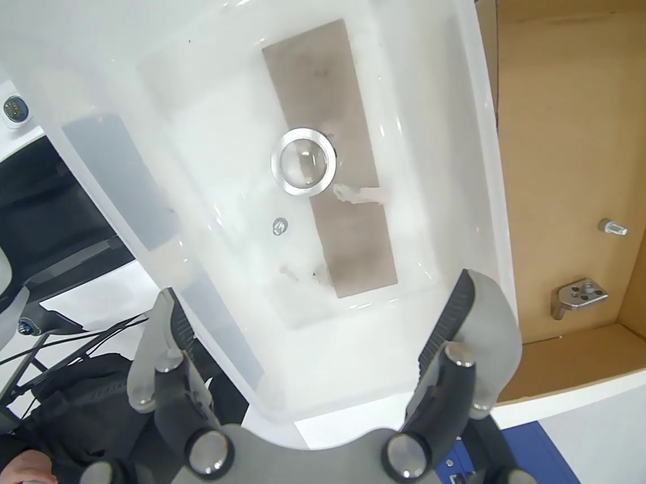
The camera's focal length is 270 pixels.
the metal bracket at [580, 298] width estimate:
1.1 inches
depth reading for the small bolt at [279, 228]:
9.4 inches
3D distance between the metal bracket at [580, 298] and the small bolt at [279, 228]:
11.8 inches
